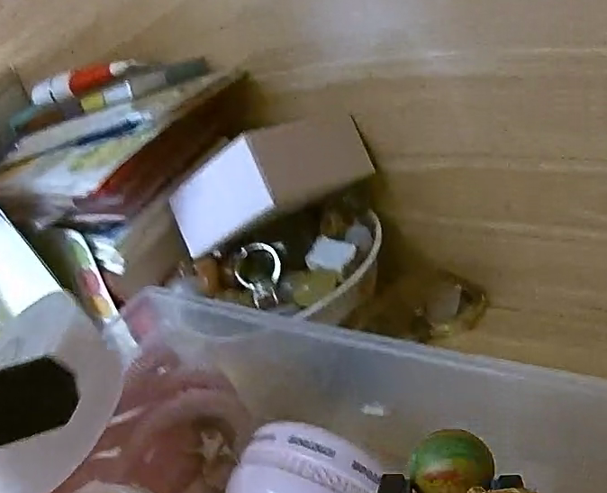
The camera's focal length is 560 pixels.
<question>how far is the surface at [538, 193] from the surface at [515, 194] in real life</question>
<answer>1.1 cm.</answer>
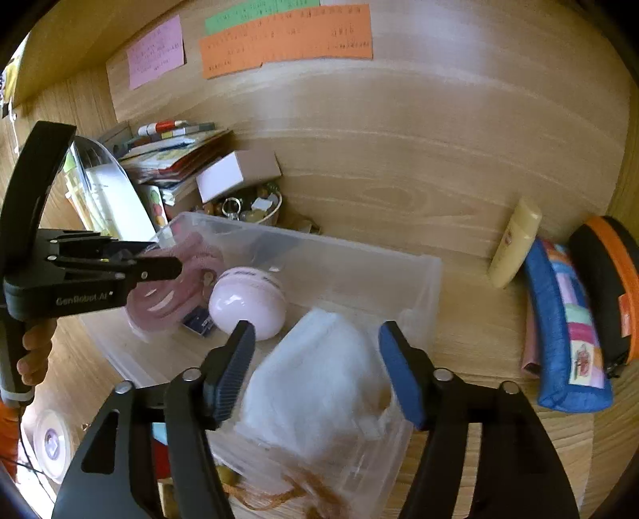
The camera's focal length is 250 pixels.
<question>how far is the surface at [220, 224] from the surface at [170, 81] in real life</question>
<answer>25.4 cm.</answer>
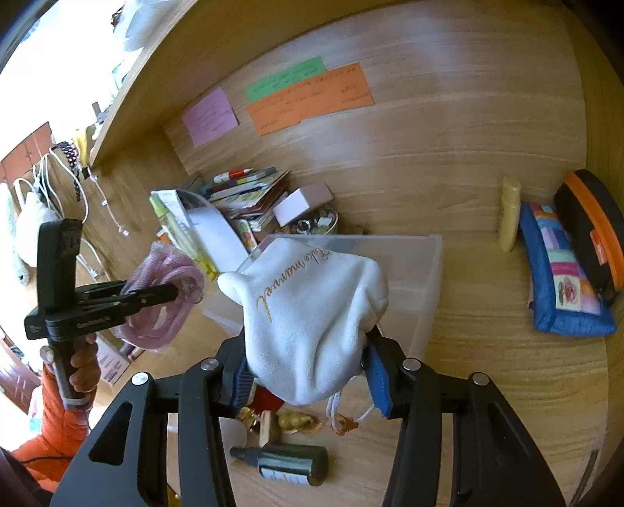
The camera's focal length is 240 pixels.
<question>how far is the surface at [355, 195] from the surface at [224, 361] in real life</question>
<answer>34.9 cm.</answer>
